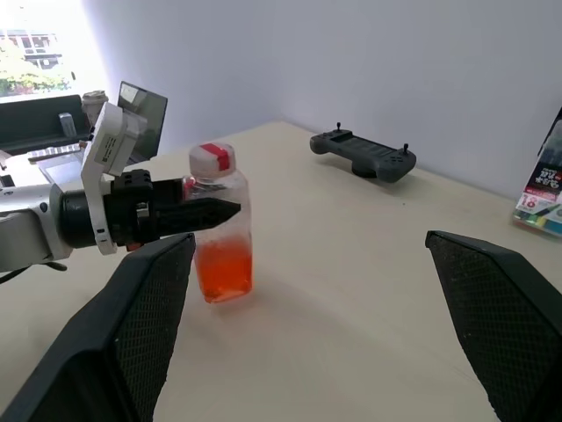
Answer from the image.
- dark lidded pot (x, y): no dark lidded pot visible
